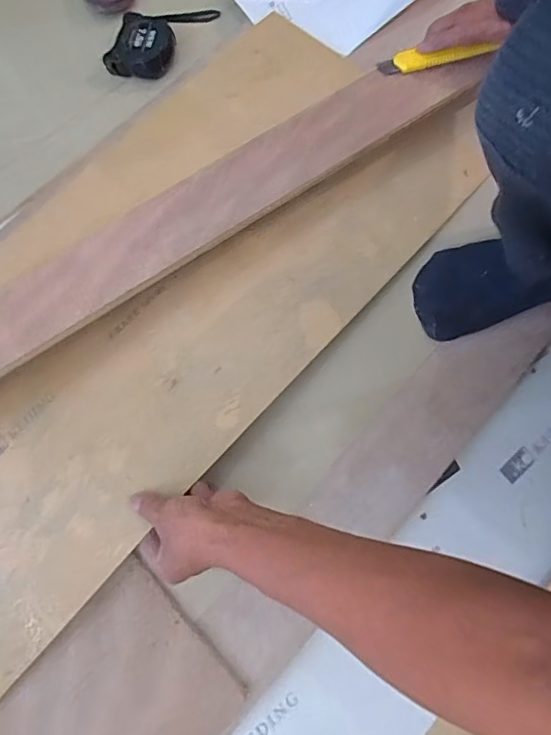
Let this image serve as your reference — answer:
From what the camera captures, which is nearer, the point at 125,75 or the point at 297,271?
the point at 297,271

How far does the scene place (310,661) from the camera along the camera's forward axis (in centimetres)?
55.8

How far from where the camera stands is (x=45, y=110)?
641 millimetres

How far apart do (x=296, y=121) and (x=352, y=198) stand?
0.114m

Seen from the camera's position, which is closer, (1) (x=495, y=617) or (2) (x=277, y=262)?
(1) (x=495, y=617)

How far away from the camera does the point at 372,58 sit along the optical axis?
0.640 m

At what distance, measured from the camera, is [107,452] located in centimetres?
51.1

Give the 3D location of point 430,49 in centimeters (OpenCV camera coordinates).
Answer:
(16.8, -34.6, 52.2)

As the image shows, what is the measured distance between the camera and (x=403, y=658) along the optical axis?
29.7 centimetres

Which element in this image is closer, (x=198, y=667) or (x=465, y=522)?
(x=198, y=667)

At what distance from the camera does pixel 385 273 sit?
0.571 meters

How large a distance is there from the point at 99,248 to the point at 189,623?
374 mm

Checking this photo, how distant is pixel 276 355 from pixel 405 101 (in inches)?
12.27

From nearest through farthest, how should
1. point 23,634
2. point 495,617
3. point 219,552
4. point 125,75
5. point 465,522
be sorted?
point 495,617 → point 219,552 → point 23,634 → point 465,522 → point 125,75

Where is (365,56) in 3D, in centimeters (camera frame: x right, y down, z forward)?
(11.8, -41.1, 63.3)

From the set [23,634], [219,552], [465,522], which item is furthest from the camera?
[465,522]

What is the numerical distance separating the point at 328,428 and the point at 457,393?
14.5 cm

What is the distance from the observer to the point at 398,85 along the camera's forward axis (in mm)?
539

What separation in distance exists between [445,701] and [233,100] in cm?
62.5

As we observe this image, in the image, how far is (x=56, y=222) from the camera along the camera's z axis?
0.575 metres

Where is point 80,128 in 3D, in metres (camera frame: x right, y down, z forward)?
(-0.266, -0.328, 0.655)

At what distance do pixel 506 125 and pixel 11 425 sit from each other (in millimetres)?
510

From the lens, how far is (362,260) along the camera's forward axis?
57.2cm
